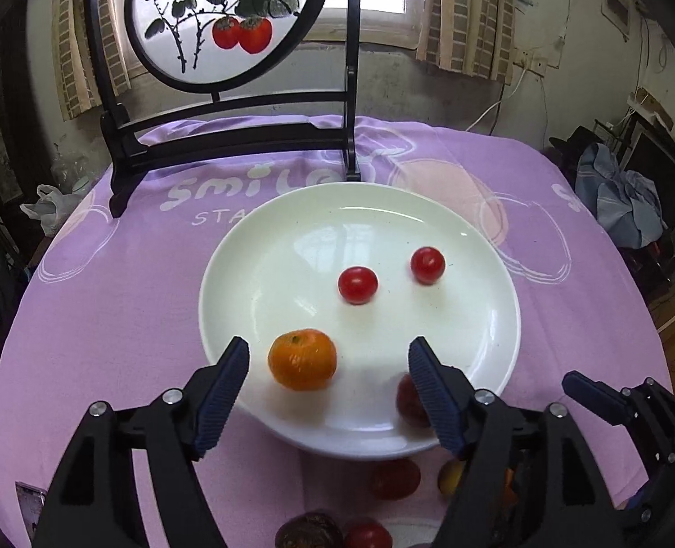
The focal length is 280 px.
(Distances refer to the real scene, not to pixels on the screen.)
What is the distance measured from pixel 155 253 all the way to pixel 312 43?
839mm

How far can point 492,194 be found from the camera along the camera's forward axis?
325mm

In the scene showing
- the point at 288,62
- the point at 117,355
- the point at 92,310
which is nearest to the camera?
the point at 117,355

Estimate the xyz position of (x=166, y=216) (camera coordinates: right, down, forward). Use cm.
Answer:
(-20.8, -7.0, 28.7)

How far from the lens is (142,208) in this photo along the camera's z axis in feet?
0.990

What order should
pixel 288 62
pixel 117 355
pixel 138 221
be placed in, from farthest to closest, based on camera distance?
pixel 288 62
pixel 138 221
pixel 117 355

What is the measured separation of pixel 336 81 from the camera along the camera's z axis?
30.60 inches

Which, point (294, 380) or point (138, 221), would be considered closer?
point (294, 380)

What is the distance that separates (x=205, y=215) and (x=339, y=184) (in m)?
0.156

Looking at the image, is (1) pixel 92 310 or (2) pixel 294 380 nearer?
(2) pixel 294 380

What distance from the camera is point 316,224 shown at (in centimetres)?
27.3

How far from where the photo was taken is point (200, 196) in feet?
1.016

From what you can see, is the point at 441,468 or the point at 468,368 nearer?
the point at 441,468

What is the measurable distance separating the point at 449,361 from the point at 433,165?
0.916 ft

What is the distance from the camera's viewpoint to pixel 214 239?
26.4 cm

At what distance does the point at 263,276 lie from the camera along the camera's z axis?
237 millimetres

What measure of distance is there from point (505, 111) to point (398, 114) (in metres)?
0.450

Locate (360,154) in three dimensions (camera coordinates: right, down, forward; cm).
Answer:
(3.5, -17.7, 38.3)

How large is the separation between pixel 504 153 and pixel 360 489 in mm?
534

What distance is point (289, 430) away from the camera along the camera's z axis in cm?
13.9

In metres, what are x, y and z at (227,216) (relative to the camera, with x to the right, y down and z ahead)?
(-0.120, -0.064, 0.284)

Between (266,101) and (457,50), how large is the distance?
61.9 centimetres

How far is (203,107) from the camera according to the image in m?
0.278
